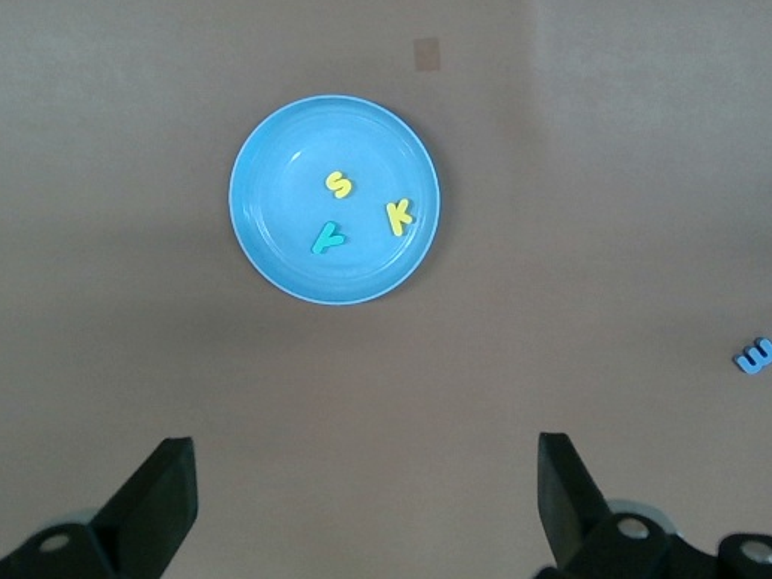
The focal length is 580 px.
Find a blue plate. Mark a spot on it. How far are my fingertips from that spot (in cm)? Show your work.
Where the fingertips would meet: at (370, 446), depth ~ 16.4 cm
Blue plate: at (333, 182), depth ~ 55.3 cm
Ahead = object depth - fingertip depth = 55.3 - 16.4 = 38.9 cm
Right of the fingertips ~ -5.9 cm
Down from the fingertips ~ -10.5 cm
Straight-line distance = sqrt(ahead**2 + right**2 + down**2) = sqrt(38.9**2 + (-5.9)**2 + (-10.5)**2) = 40.7 cm
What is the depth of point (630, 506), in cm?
59.9
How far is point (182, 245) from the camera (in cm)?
57.6
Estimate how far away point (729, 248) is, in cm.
56.2
